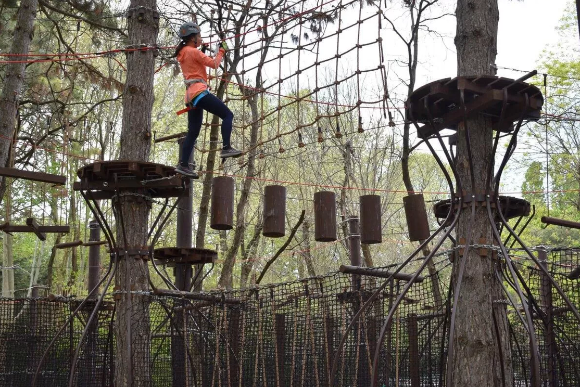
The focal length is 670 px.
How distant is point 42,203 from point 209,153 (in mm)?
10228

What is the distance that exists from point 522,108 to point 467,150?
0.45 meters

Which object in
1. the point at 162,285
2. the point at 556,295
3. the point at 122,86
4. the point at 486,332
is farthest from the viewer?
the point at 162,285

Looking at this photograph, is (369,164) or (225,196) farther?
(369,164)

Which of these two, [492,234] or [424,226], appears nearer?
[492,234]

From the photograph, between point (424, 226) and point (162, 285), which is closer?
point (424, 226)

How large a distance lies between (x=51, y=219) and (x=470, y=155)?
21.2 metres

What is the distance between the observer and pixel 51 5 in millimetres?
12726

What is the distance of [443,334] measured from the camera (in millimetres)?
4709

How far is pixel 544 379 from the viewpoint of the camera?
21.5 ft

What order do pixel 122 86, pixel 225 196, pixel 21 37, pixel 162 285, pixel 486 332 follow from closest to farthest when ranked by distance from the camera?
pixel 486 332 → pixel 225 196 → pixel 21 37 → pixel 122 86 → pixel 162 285

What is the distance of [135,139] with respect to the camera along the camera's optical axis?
7.26 meters

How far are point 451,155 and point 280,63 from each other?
4.54 meters

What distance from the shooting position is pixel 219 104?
6.71m

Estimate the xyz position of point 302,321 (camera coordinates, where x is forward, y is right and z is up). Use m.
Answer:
(7.23, 0.13, -1.39)

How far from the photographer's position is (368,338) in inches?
302

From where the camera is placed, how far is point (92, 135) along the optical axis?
2179 centimetres

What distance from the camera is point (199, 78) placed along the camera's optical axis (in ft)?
22.3

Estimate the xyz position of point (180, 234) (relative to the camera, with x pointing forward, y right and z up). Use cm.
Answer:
(931, -153, -57)

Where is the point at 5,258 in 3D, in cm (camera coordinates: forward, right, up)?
(2054, -876, -201)

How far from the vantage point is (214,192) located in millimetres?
8376

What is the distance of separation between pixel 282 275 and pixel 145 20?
58.4 feet

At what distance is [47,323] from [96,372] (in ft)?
2.98
